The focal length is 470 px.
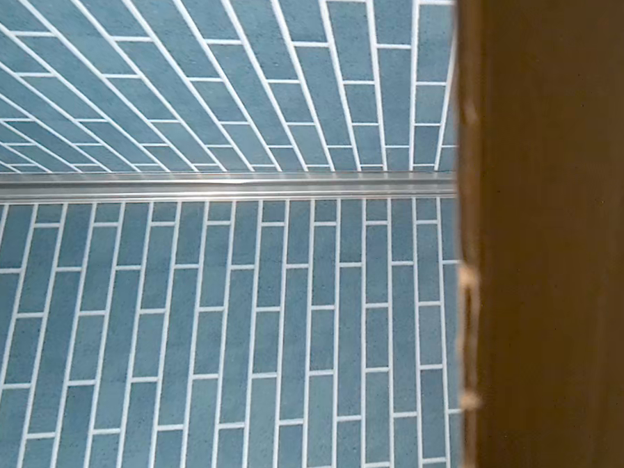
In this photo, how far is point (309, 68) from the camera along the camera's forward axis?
21.23 inches

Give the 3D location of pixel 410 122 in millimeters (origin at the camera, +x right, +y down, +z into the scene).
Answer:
(132, -139, 623)

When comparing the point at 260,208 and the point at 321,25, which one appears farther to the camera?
the point at 260,208

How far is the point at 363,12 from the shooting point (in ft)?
1.459

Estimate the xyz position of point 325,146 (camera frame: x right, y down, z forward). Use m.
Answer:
(0.027, -0.117, 0.710)

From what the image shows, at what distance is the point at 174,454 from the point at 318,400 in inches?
8.01

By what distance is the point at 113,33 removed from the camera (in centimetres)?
52.6

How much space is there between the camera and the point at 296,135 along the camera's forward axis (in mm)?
687

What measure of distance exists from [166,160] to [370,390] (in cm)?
44.1

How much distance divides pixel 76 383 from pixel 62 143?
12.34 inches

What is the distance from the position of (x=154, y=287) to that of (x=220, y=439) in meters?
0.236

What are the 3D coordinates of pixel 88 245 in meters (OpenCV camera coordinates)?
(-0.317, 0.019, 0.860)

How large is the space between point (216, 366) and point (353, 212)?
29.8 centimetres

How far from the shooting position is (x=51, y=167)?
2.789ft

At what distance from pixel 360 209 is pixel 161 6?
16.03 inches

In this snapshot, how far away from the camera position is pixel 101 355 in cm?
80.8

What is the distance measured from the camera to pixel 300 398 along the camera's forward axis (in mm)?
737

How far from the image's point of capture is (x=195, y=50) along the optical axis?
0.534m

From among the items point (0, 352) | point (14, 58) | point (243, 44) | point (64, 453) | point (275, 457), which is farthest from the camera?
point (0, 352)

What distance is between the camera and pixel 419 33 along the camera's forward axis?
1.506 feet

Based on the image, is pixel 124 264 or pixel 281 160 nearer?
pixel 281 160

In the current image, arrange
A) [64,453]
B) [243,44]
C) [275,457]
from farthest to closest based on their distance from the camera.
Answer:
[64,453]
[275,457]
[243,44]
